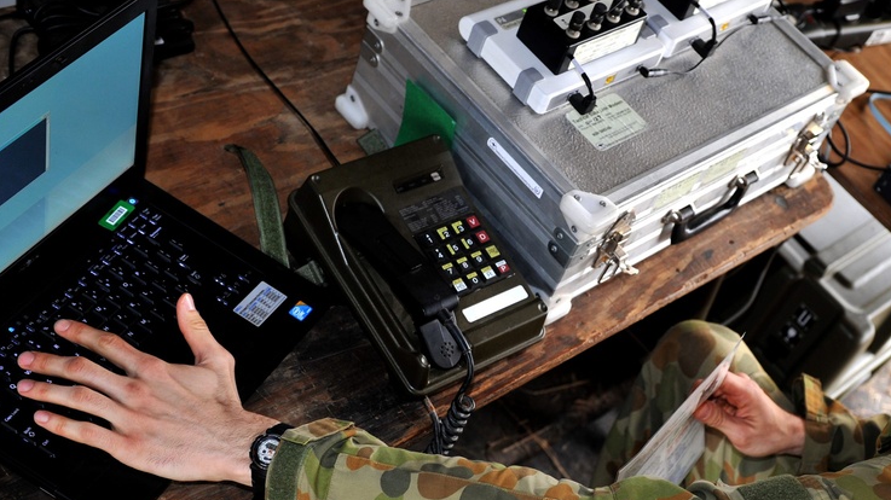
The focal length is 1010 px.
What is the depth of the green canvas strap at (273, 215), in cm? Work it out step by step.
Edge pixels: (234, 144), (307, 279)
True size ≈ 20.5 cm
Size in pixels = √((307 - 234)² + (279 - 144)²) = 153 px
Distance = focal length × true size / size in pixels = 1010 × 20.5 / 153 = 135.3 cm
